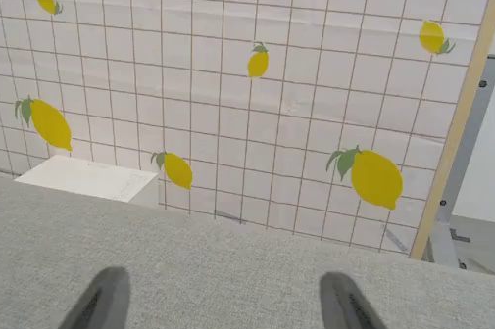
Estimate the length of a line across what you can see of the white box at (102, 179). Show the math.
True size ≈ 23.5 cm
Opposite edges: (33, 168), (155, 189)
Apparent size = √((155 - 33)² + (189 - 168)²) = 124 px
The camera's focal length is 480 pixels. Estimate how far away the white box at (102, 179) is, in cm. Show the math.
Distance = focal length × true size / apparent size = 480 × 23.5 / 124 = 91.0 cm
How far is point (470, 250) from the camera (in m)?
0.931
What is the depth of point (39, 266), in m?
0.251
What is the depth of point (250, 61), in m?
0.725
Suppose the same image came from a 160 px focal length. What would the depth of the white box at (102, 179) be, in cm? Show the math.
Distance = focal length × true size / apparent size = 160 × 23.5 / 124 = 30.3 cm
